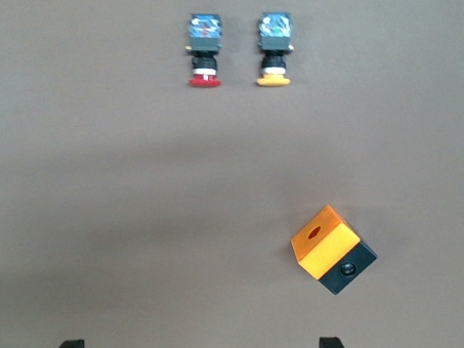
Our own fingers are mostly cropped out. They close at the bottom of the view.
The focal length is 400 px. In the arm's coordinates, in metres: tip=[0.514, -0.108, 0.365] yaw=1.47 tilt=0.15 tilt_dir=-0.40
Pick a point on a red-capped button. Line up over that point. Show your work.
Red-capped button: pixel (204, 52)
Spot straight below the gripper: (230, 173)
Offset right in the picture ≈ -0.028 m
Offset up in the picture ≈ 0.147 m
Picture right, in the arm's axes = (cos(yaw), sin(yaw)) = (cos(1.47), sin(1.47)) = (0.101, 0.995)
Picture up, in the arm's axes = (-sin(yaw), cos(yaw)) = (-0.995, 0.101)
Move = offset right · picture right + offset up · picture up = -0.028 · (0.101, 0.995) + 0.147 · (-0.995, 0.101) = (-0.149, -0.013) m
Goal = tip + move = (0.514, -0.108) + (-0.149, -0.013) = (0.365, -0.121) m
Length of the move = √((-0.149)² + (-0.013)²) = 0.150 m
Lined up to begin with (within 0.02 m)? 0.150 ≥ 0.02, so no
